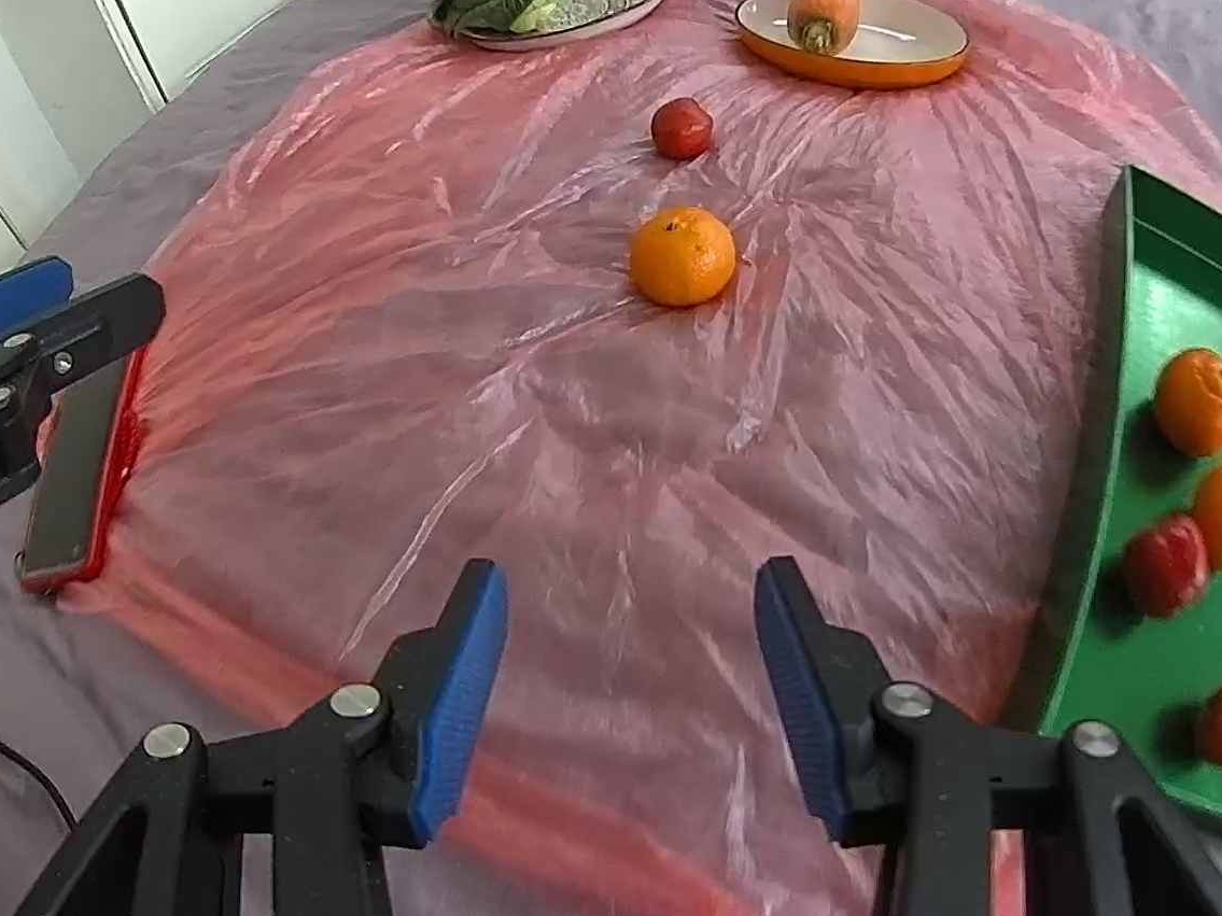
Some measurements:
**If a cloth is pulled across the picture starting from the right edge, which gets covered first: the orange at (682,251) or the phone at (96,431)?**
The orange

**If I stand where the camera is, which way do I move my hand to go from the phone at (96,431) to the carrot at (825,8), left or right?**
Right

